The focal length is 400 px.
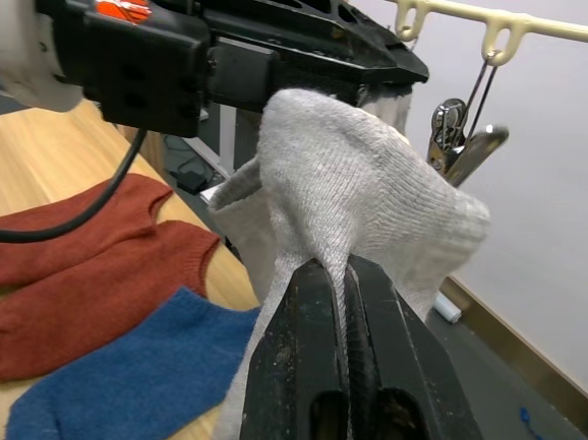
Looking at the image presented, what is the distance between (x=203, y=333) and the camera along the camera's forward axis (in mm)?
309

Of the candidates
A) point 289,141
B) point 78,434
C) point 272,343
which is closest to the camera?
point 272,343

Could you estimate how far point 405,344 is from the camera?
0.211 feet

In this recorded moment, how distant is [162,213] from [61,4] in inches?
11.59

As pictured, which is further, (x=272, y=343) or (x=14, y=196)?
(x=14, y=196)

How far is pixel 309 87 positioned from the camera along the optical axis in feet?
0.401

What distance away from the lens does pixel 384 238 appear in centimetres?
10.6

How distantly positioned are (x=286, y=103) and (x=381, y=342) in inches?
2.60

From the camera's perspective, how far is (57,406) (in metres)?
0.252

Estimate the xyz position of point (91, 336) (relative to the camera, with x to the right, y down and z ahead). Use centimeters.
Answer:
(-15.1, 8.7, 29.5)

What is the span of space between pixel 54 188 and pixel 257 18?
0.378 meters

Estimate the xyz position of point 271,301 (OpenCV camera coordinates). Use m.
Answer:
(-0.006, 0.021, 0.103)

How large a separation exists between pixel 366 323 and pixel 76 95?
0.128 meters

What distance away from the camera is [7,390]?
267 millimetres

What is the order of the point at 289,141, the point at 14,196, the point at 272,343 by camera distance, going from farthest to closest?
the point at 14,196 → the point at 289,141 → the point at 272,343

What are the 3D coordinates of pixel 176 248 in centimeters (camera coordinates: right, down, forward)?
(-10.7, 2.6, 36.3)

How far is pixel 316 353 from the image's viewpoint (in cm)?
6.3

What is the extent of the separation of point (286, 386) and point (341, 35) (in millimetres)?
102

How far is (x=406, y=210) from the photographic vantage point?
0.105 m

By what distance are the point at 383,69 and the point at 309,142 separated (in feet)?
0.127

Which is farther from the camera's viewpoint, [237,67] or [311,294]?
[237,67]

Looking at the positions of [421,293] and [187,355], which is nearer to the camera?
[421,293]

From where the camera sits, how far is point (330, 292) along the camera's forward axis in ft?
0.250
